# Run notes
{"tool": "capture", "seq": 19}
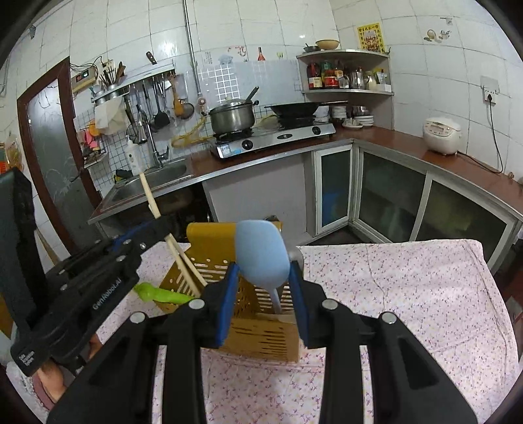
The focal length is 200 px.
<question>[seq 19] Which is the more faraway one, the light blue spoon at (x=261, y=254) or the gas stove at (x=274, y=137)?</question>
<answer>the gas stove</answer>
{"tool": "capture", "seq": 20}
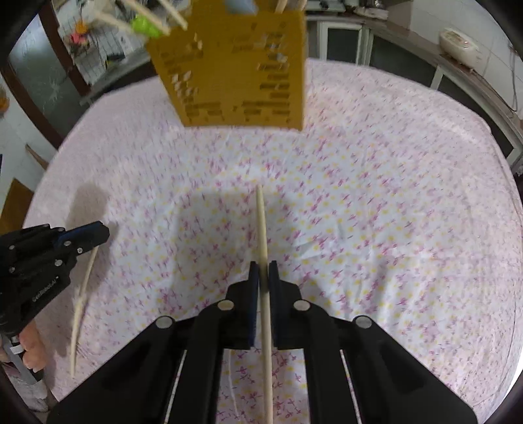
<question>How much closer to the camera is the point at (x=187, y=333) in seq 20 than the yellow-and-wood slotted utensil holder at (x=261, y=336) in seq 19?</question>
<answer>0.104 meters</answer>
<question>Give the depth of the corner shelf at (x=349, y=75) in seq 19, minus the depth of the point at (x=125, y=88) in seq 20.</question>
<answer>0.777 meters</answer>
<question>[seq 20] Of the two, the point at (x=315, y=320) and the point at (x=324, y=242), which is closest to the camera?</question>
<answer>the point at (x=315, y=320)</answer>
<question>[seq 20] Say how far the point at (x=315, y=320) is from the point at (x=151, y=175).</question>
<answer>0.212 meters</answer>
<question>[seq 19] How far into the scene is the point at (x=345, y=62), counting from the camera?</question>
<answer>1.204 meters</answer>
